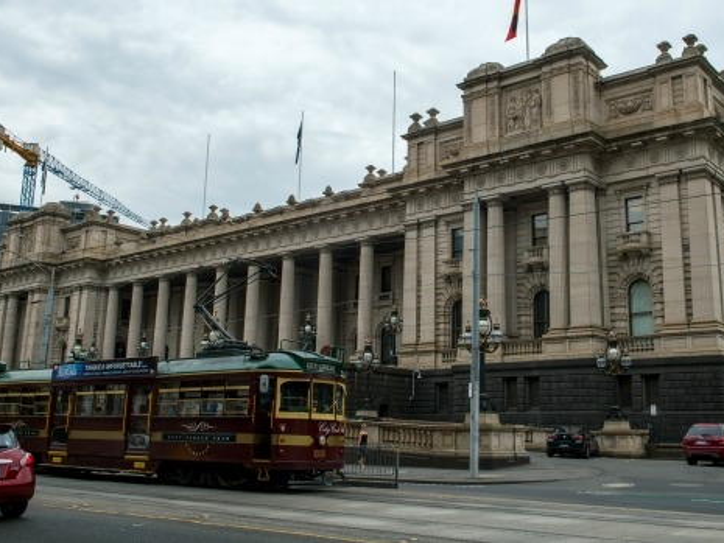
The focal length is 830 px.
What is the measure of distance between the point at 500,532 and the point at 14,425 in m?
19.1

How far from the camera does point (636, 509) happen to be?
1567 cm

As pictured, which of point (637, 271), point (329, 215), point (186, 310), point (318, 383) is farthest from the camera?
point (186, 310)

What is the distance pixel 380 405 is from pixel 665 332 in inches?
620

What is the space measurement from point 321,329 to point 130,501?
4032 cm

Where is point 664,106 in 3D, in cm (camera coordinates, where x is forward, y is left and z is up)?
(4129, -1524, 833)

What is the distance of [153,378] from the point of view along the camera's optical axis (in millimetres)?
22590

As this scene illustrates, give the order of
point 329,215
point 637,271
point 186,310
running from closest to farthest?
1. point 637,271
2. point 329,215
3. point 186,310

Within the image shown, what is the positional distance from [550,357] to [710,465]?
37.1ft

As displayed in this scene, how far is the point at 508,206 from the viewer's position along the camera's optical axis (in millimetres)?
46688

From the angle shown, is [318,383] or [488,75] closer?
[318,383]

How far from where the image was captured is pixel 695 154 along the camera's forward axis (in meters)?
39.5

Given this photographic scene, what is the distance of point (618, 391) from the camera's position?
39.7 meters

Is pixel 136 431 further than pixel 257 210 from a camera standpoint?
No

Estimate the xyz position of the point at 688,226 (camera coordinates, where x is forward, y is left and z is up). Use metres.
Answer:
(39.38, -15.76, 2.18)

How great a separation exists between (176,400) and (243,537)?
10.8 metres

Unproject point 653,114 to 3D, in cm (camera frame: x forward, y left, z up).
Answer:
(4187, -1489, 805)

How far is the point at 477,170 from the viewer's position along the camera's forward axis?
46.0 meters

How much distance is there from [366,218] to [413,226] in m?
5.97

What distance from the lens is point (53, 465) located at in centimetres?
2531

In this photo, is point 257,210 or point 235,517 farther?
point 257,210

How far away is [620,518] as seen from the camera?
13915 mm

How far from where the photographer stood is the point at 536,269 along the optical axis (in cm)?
4503
